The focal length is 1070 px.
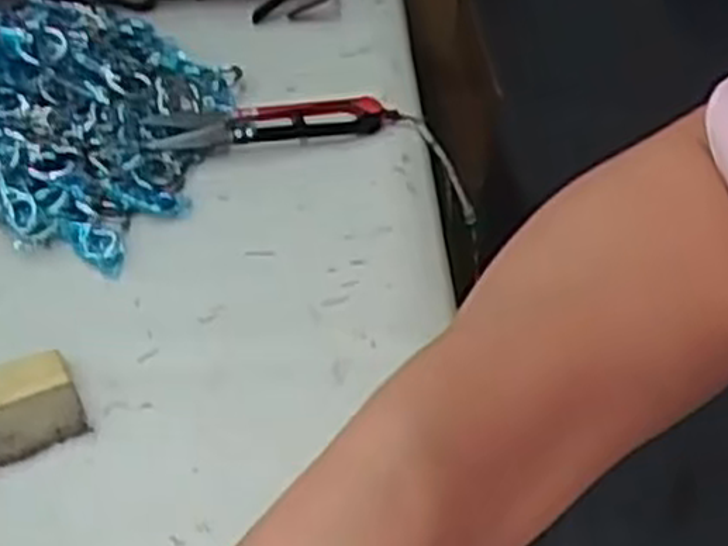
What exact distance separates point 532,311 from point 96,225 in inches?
7.78

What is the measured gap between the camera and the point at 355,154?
468mm

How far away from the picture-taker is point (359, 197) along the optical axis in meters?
0.444

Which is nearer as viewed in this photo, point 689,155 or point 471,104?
point 689,155

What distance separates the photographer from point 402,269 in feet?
1.329

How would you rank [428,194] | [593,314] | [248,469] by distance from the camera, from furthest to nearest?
1. [428,194]
2. [248,469]
3. [593,314]

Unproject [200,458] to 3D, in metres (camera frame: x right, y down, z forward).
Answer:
(-0.051, 0.058, 0.335)

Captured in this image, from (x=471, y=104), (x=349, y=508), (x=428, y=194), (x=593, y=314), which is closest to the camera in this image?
(x=349, y=508)

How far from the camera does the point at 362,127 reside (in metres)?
0.481

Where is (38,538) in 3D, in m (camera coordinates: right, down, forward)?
(-0.095, 0.078, 0.311)

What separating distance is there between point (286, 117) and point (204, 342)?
0.138 metres

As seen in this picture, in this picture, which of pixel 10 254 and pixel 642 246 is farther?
pixel 10 254

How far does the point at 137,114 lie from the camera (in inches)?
18.50

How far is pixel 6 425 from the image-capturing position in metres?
0.340

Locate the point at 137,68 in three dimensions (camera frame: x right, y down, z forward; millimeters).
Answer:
(-107, -96, 501)

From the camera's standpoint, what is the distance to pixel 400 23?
57.2 centimetres

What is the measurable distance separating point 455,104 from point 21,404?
44.82 inches

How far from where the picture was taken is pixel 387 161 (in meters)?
0.463

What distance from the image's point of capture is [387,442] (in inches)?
9.27

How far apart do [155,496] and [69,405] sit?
0.047 meters

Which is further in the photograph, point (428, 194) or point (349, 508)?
point (428, 194)

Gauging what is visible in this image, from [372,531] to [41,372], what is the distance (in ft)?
0.590

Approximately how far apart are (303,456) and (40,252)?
0.490ft
